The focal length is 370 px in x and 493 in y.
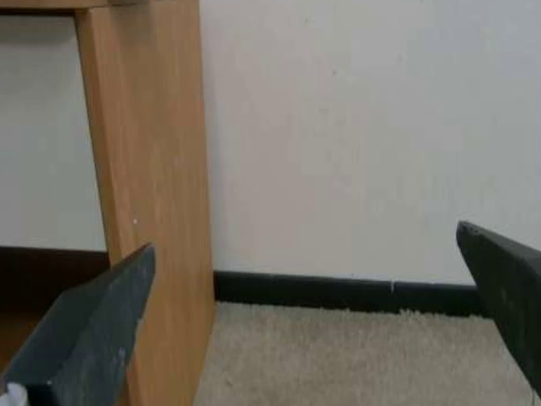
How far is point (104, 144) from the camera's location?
0.308 metres

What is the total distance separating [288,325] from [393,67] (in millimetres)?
415

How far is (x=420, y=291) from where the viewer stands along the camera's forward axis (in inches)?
30.38

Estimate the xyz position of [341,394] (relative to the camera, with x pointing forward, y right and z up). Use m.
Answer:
(0.630, 0.122, -0.245)

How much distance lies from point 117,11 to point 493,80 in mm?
600

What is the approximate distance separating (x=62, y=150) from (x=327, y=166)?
1.538ft

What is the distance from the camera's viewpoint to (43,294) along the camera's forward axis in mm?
656

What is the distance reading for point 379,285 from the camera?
77.1cm

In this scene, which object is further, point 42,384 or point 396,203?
point 396,203

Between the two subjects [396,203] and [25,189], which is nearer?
[25,189]

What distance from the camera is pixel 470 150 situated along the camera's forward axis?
67.1 cm

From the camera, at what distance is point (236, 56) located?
0.636m

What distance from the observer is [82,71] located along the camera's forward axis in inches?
11.49

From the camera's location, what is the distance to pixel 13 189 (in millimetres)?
337

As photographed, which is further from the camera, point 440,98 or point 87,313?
point 440,98

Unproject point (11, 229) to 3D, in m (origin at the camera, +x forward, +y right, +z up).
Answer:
(0.351, -0.243, -0.018)

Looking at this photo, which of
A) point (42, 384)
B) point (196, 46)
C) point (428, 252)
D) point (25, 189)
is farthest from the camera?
point (428, 252)

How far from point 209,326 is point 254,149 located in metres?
0.258

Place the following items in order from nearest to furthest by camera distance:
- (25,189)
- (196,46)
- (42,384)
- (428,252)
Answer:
(42,384) < (25,189) < (196,46) < (428,252)

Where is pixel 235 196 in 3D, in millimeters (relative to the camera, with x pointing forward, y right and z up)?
(719, -66, 8)

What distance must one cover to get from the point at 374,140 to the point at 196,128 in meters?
0.318

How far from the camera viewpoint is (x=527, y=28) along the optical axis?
1.974ft

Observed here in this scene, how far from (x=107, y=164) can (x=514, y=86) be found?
2.144 ft
